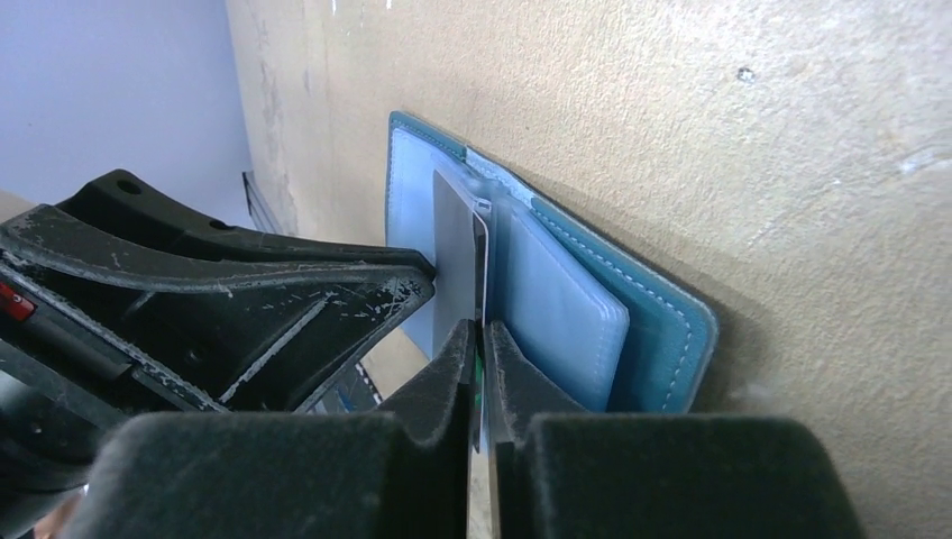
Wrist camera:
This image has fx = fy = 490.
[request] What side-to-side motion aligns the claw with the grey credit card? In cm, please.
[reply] left 0.6
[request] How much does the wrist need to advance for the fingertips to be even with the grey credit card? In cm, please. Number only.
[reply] 2.5
